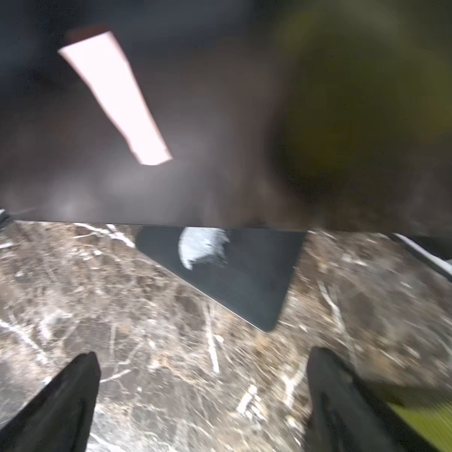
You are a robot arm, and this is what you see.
How far above or below the gripper's pointing line is the pale pink sticky note at <95, 57> in the wrist camera image in cm?
up: 10
how much further forward from the jaw tips to the pale pink sticky note at <95, 57>
Report lengths in cm. Just the number.
7
Left or right of the claw is the pale pink sticky note at <95, 57>?
left
